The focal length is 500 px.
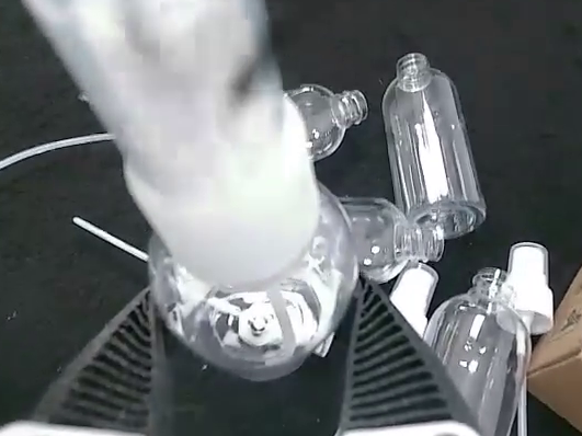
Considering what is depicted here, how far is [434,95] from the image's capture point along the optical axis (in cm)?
25.6

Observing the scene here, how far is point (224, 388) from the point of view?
0.735ft

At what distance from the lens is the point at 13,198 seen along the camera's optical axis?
259 millimetres

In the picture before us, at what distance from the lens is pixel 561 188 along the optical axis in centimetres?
28.2

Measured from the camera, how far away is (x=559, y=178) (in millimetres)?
285

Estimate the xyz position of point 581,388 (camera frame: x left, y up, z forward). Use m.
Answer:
(-0.118, -0.069, 0.208)

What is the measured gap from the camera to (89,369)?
0.305 ft

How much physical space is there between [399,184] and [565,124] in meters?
0.120

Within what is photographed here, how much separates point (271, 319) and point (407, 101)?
7.40 inches

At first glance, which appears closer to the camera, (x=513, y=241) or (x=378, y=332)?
(x=378, y=332)

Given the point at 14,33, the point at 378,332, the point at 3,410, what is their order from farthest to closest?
the point at 14,33
the point at 3,410
the point at 378,332

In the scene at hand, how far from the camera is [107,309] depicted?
0.768 feet

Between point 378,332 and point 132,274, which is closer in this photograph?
point 378,332

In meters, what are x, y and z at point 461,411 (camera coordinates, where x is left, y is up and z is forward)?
(-0.029, -0.033, 0.087)

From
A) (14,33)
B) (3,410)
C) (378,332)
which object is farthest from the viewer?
(14,33)

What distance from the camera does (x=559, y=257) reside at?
0.266 metres

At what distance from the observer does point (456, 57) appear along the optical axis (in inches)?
12.54

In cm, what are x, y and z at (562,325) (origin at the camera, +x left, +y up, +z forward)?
(-12.5, -5.0, 23.5)

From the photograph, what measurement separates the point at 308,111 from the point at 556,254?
150 millimetres

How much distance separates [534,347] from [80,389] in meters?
0.225

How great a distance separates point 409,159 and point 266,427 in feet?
0.473

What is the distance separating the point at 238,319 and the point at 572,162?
25.5 centimetres
